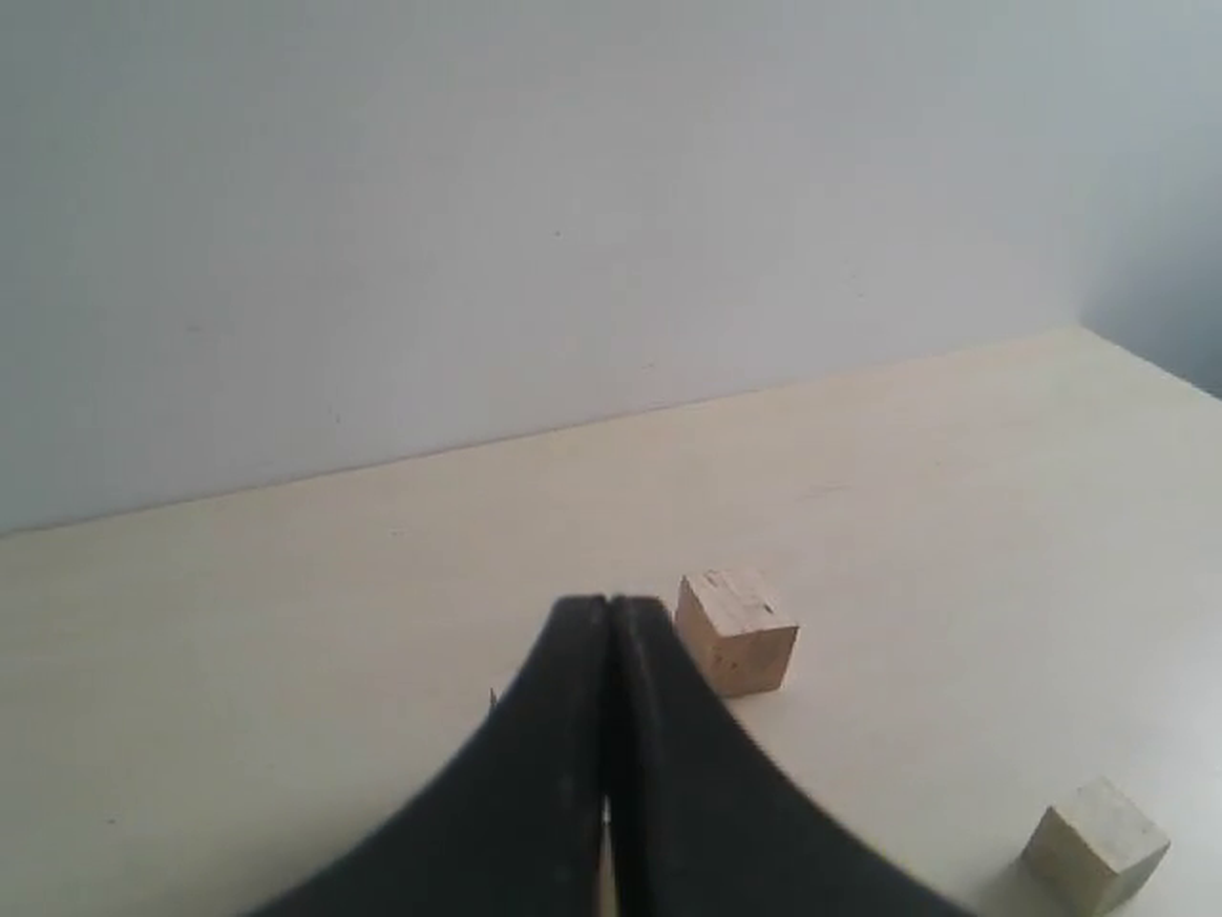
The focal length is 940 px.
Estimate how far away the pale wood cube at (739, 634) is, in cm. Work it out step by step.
Actual span ≈ 7.8 cm
Edges: (699, 573), (775, 688)
Span in pixels = √((775 − 699)² + (688 − 573)²) = 138 px
Depth = focal length × actual span / span in pixels = 940 × 7.8 / 138 = 53.1 cm
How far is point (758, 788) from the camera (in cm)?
7.5
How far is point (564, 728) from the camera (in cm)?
8.4
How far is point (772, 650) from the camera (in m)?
0.52
